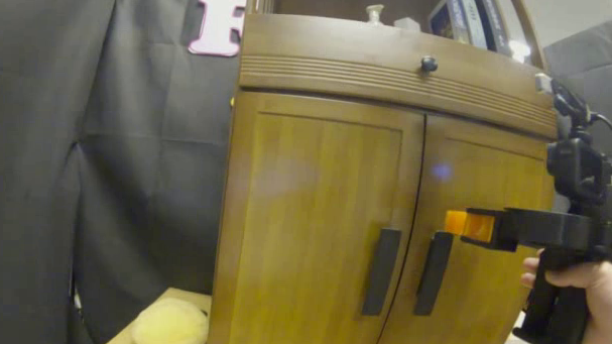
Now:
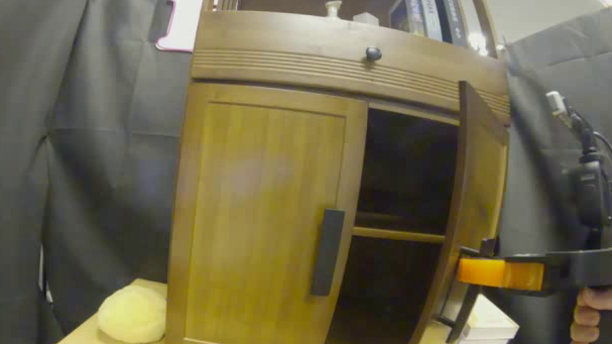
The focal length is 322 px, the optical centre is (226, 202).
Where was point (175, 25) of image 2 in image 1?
[207, 28]
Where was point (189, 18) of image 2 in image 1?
[221, 21]
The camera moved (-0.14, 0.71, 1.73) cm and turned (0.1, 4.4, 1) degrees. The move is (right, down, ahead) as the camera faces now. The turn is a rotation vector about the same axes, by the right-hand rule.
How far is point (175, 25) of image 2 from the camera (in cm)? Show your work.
Same point in image 1: (207, 28)
Lens distortion: too large to triangulate
Depth ≈ 96.7 cm
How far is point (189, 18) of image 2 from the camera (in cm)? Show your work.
Same point in image 1: (221, 21)
Lens distortion: too large to triangulate
Depth ≈ 96.6 cm
